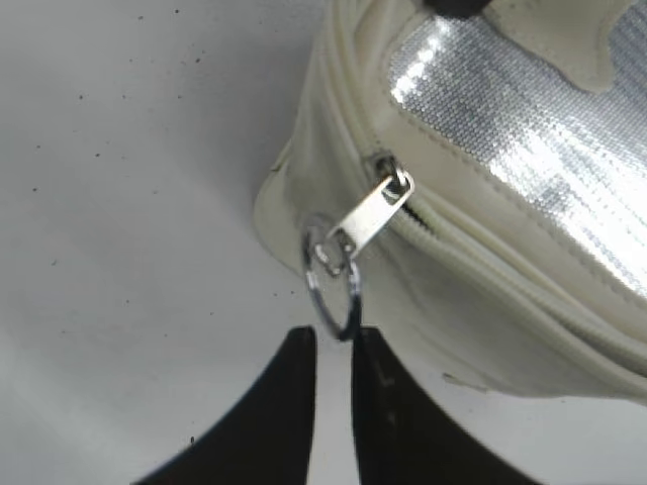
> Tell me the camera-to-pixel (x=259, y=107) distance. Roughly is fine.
28 centimetres
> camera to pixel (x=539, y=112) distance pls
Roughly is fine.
14 centimetres
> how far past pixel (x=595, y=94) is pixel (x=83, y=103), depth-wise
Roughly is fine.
12 centimetres
